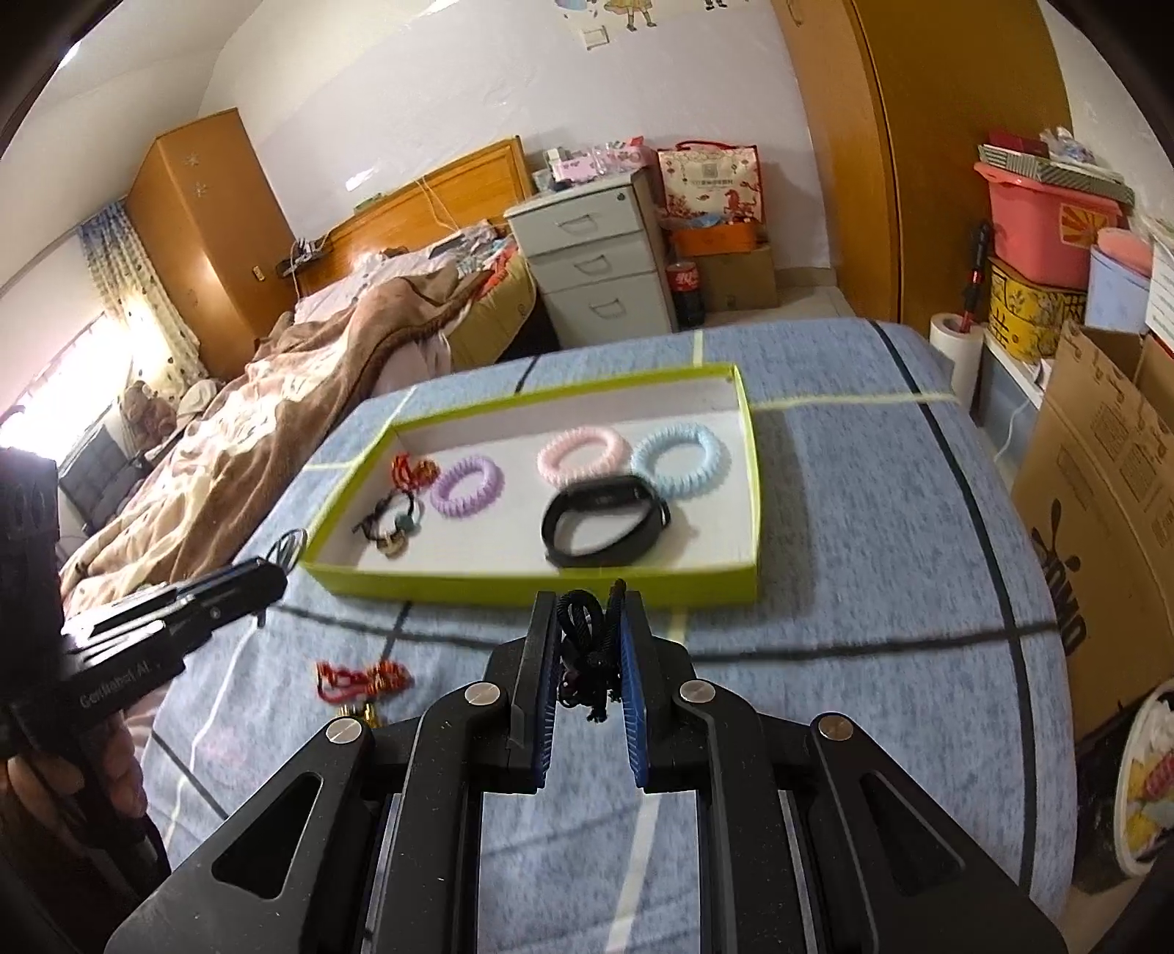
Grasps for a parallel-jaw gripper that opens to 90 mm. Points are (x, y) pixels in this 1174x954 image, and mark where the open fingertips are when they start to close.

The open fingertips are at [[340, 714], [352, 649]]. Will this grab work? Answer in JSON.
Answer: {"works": true}

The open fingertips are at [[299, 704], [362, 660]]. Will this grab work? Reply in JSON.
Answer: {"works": false, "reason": "slips"}

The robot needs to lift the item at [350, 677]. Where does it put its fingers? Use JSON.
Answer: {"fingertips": [[338, 723], [359, 642]]}

